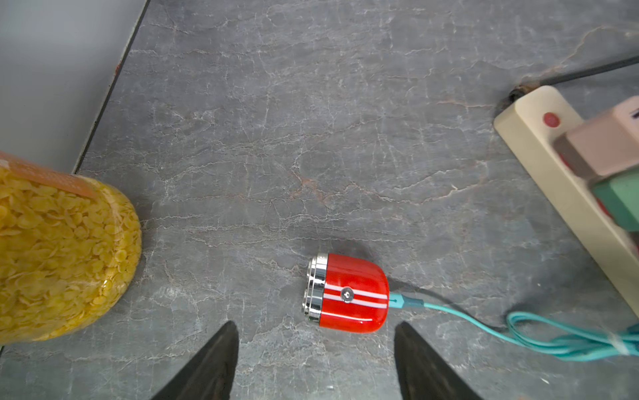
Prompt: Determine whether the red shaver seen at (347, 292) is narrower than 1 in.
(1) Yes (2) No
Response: 2

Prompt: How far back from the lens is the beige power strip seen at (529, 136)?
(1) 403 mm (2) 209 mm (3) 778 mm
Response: 2

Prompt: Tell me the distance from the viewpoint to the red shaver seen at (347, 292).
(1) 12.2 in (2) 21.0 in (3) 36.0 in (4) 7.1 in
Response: 4

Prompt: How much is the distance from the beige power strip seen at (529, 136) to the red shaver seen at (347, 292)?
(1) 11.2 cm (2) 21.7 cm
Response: 2

